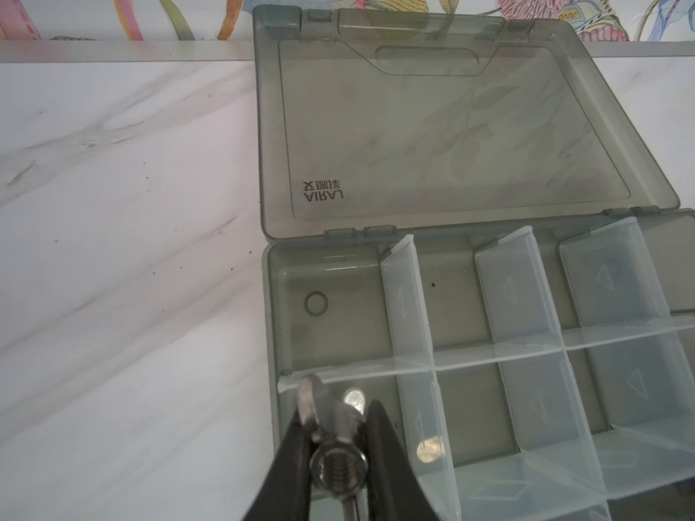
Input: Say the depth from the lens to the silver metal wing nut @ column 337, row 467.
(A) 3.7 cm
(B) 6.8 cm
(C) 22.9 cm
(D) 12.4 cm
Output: (B) 6.8 cm
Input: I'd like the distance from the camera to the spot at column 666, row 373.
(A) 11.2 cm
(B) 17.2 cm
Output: (B) 17.2 cm
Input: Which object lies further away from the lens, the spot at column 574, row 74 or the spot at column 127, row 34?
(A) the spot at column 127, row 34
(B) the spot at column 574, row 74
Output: (B) the spot at column 574, row 74
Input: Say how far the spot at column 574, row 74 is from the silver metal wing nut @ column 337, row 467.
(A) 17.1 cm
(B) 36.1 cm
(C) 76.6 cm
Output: (B) 36.1 cm
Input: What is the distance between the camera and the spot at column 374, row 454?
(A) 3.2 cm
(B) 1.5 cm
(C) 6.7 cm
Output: (C) 6.7 cm
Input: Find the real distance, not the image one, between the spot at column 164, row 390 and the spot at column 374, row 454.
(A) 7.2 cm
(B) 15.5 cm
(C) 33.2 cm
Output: (B) 15.5 cm
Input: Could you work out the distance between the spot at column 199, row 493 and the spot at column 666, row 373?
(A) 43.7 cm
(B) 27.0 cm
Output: (B) 27.0 cm
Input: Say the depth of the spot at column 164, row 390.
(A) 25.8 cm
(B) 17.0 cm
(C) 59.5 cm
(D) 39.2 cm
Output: (B) 17.0 cm
